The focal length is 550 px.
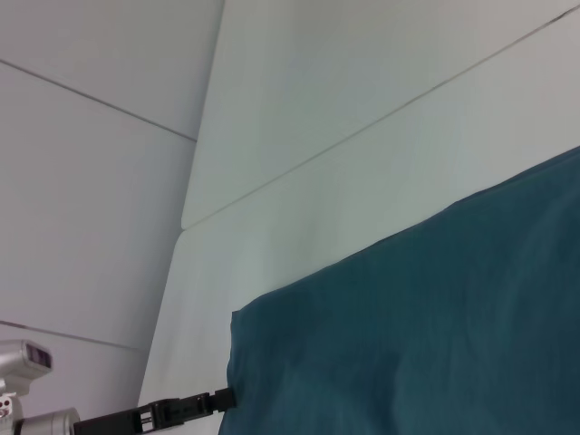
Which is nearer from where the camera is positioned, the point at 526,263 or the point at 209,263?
the point at 526,263

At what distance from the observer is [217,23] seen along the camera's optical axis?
3.710 ft

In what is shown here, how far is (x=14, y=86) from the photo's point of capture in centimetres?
90.6

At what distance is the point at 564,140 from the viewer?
1.135 ft

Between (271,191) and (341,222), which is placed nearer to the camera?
(341,222)

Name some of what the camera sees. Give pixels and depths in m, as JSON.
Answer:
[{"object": "shirt", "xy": [426, 336], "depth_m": 0.391}]

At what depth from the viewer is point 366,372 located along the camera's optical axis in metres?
0.431

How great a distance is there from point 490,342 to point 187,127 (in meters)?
0.823

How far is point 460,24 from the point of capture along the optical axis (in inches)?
18.42

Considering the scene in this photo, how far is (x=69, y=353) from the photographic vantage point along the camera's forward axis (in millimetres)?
893

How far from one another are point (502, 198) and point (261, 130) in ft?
1.511

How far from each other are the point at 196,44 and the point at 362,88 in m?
0.622

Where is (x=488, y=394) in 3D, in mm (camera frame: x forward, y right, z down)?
(335, 117, 106)

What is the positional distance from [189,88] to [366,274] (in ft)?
2.384

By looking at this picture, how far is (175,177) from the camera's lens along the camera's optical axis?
1.027 m

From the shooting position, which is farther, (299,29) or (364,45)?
(299,29)

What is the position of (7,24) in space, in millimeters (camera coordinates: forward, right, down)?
(914, -475, -322)

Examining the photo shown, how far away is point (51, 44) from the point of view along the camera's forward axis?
94.6 centimetres
